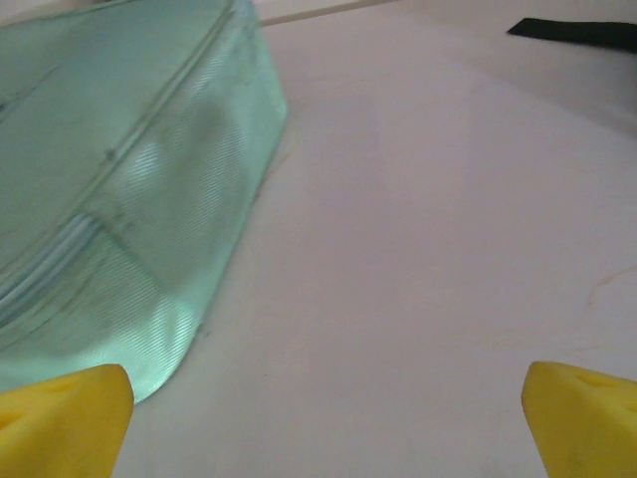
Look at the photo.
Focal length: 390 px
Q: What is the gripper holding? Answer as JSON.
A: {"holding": null}
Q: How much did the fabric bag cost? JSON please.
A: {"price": null, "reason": "can't tell from the photo"}
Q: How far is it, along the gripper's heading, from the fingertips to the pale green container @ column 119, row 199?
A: 7.1 centimetres
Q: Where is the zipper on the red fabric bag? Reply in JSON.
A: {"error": "the fabric bag is pale green, not red", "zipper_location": "on the bag's side, near the left edge of the photo"}
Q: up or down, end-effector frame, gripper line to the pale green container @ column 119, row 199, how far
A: up: 2.1 centimetres
